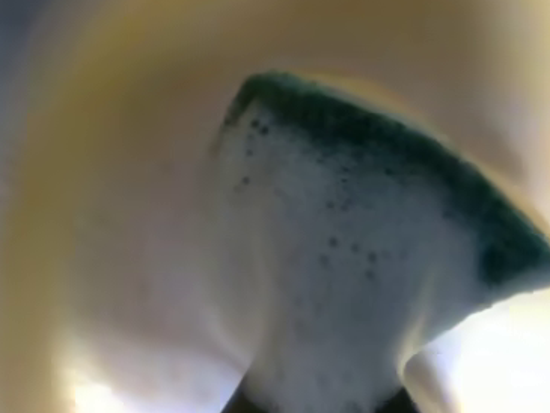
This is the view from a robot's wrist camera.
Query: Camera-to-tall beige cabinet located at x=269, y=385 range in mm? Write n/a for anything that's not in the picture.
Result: n/a
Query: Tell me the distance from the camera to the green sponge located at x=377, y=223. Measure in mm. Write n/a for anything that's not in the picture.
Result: 83
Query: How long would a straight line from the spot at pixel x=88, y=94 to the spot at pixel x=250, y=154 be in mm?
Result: 37
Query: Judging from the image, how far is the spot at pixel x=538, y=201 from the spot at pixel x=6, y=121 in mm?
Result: 113
